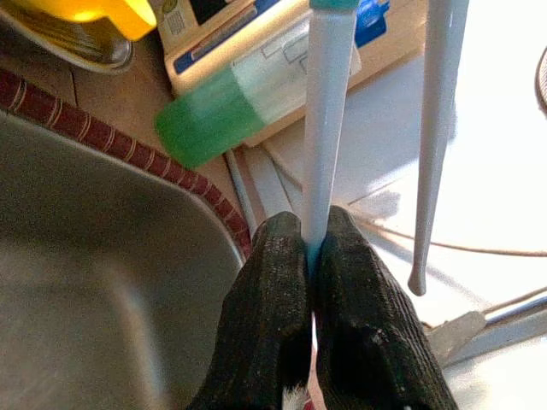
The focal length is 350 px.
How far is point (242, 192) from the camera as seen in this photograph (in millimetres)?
382

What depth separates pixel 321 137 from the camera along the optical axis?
2.69 inches

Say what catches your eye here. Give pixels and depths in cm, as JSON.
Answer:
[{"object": "pale blue toothbrush", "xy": [325, 128], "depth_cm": 6.8}]

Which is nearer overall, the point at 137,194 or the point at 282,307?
the point at 282,307

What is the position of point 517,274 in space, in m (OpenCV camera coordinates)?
(0.236, 0.072, 0.322)

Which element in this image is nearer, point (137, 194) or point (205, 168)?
point (137, 194)

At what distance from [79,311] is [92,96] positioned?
204 millimetres

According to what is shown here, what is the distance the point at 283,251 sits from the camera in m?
0.072

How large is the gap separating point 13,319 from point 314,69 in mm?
316

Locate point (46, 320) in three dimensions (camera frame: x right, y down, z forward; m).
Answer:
(-0.191, 0.104, 0.290)

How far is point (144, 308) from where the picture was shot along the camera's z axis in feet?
1.154

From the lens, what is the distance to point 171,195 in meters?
0.304

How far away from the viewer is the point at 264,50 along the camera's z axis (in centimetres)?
26.4

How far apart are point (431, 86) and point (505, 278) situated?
330mm

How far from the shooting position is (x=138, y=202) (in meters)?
0.291

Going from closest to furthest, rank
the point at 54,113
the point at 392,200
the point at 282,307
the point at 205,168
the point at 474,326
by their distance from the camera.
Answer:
the point at 282,307
the point at 54,113
the point at 474,326
the point at 205,168
the point at 392,200

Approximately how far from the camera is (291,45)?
255 mm

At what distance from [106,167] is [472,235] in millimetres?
345
